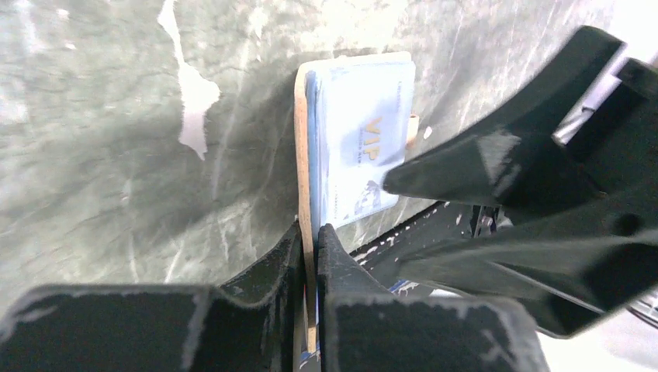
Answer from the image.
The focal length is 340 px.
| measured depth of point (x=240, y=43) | 14.0 centimetres |
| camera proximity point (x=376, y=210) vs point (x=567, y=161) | point (x=567, y=161) |
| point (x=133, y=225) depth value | 13.8 centimetres |
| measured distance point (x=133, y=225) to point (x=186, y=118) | 5.0 centimetres |
